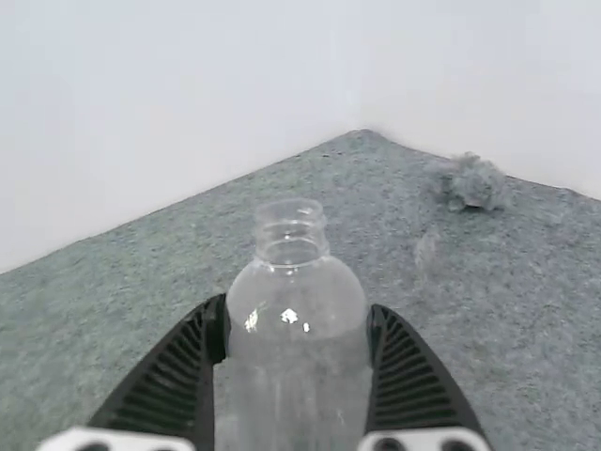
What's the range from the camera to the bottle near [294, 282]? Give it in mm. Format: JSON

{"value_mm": 124}

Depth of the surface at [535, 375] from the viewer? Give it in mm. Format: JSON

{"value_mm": 241}

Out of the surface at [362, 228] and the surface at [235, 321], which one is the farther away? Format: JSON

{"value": "surface at [362, 228]"}

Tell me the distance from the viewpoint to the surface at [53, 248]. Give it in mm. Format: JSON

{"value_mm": 430}

